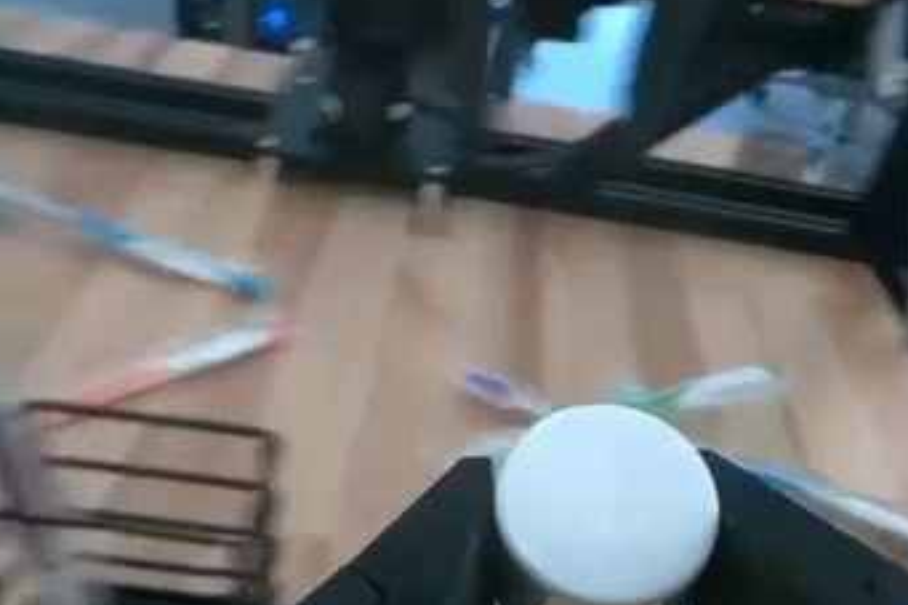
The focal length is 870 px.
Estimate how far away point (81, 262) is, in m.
0.458
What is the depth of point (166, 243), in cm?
47.7
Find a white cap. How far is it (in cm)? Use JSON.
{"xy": [605, 489], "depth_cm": 8.9}
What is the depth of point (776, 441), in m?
0.437
